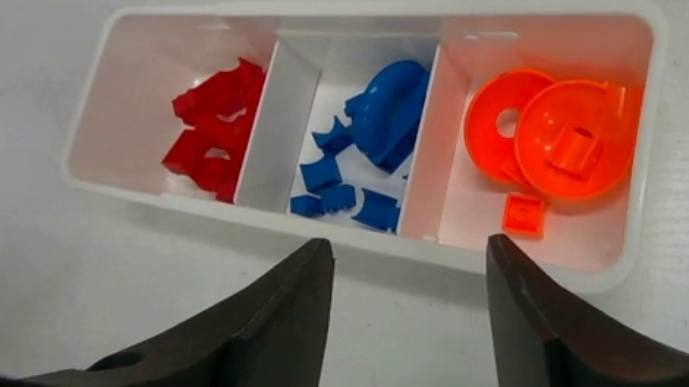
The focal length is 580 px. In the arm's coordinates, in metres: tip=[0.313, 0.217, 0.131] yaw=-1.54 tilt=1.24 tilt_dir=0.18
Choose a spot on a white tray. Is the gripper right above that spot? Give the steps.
White tray: pixel (320, 52)
Spot straight below the gripper: (471, 274)
Error right in the picture ~ -0.084 m
Error up in the picture ~ 0.119 m
Picture right, in the arm's axes = (cos(yaw), sin(yaw)) = (cos(-1.54), sin(-1.54)) = (0.031, -1.000)
Picture up, in the arm's axes = (-sin(yaw), cos(yaw)) = (1.000, 0.031)
Move = error right * picture right + error up * picture up = -0.084 * (0.031, -1.000) + 0.119 * (1.000, 0.031) = (0.116, 0.088) m
Target = tip + move = (0.313, 0.217) + (0.116, 0.088) = (0.429, 0.305) m
Length of the move = sqrt(0.116**2 + 0.088**2) = 0.146 m
Lined up (within 0.02 m)? 0.146 >= 0.02, so no
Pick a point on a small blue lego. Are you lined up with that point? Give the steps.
Small blue lego: pixel (320, 173)
Spot straight below the gripper: (471, 274)
Error right in the picture ~ -0.093 m
Error up in the picture ~ 0.063 m
Picture right, in the arm's axes = (cos(yaw), sin(yaw)) = (cos(-1.54), sin(-1.54)) = (0.031, -1.000)
Picture up, in the arm's axes = (-sin(yaw), cos(yaw)) = (1.000, 0.031)
Move = error right * picture right + error up * picture up = -0.093 * (0.031, -1.000) + 0.063 * (1.000, 0.031) = (0.060, 0.095) m
Target = tip + move = (0.313, 0.217) + (0.060, 0.095) = (0.373, 0.312) m
Length of the move = sqrt(0.060**2 + 0.095**2) = 0.112 m
Lined up (within 0.02 m)? 0.112 >= 0.02, so no
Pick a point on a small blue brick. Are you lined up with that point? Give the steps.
Small blue brick: pixel (336, 198)
Spot straight below the gripper: (471, 274)
Error right in the picture ~ -0.086 m
Error up in the picture ~ 0.050 m
Picture right, in the arm's axes = (cos(yaw), sin(yaw)) = (cos(-1.54), sin(-1.54)) = (0.031, -1.000)
Picture up, in the arm's axes = (-sin(yaw), cos(yaw)) = (1.000, 0.031)
Move = error right * picture right + error up * picture up = -0.086 * (0.031, -1.000) + 0.050 * (1.000, 0.031) = (0.047, 0.088) m
Target = tip + move = (0.313, 0.217) + (0.047, 0.088) = (0.360, 0.305) m
Length of the move = sqrt(0.047**2 + 0.088**2) = 0.100 m
Lined up (within 0.02 m)? 0.100 >= 0.02, so no
